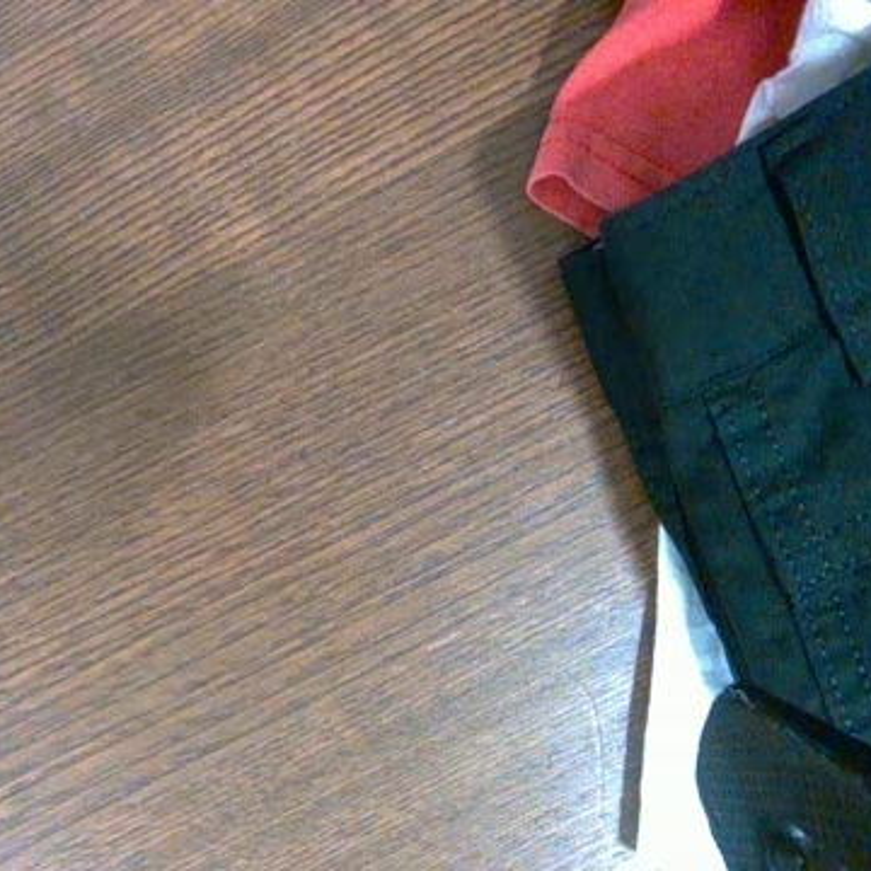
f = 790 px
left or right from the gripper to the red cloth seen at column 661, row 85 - Right.
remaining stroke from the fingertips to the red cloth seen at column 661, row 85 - 12.4 cm.
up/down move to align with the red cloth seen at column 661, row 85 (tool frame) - Up by 6.9 cm.
